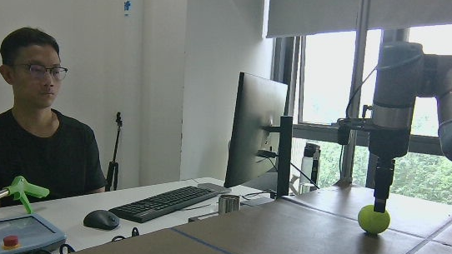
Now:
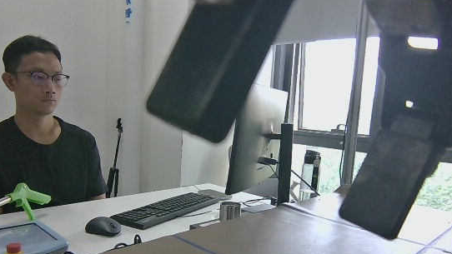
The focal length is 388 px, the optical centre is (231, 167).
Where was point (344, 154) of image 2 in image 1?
[344, 148]
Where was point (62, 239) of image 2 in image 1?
[60, 232]
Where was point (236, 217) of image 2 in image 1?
[235, 210]
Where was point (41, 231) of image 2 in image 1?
[39, 225]
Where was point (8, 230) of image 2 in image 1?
[6, 223]
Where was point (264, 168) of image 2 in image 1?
[264, 161]
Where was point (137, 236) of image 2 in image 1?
[134, 229]
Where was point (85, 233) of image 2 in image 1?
[83, 226]
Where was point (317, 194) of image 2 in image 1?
[316, 187]
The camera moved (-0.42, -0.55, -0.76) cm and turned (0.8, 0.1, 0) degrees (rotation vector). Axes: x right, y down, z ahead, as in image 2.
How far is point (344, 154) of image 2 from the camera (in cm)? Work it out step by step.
Same point in image 1: (344, 148)
Lens distortion: small
With the camera's turn undone = (344, 148) rotated by (-0.8, -0.1, 0) degrees = (343, 153)
Disparity in x = 343 - 344 = -1 px, too small to triangulate
Estimated depth: about 136.4 cm
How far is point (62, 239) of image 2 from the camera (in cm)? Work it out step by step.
Same point in image 1: (60, 232)
Lens distortion: small
With the camera's turn undone = (60, 232) rotated by (-0.8, -0.1, 0) degrees = (59, 238)
Disparity in x = 59 - 62 = -3 px, too small to triangulate
Estimated depth: about 95.0 cm
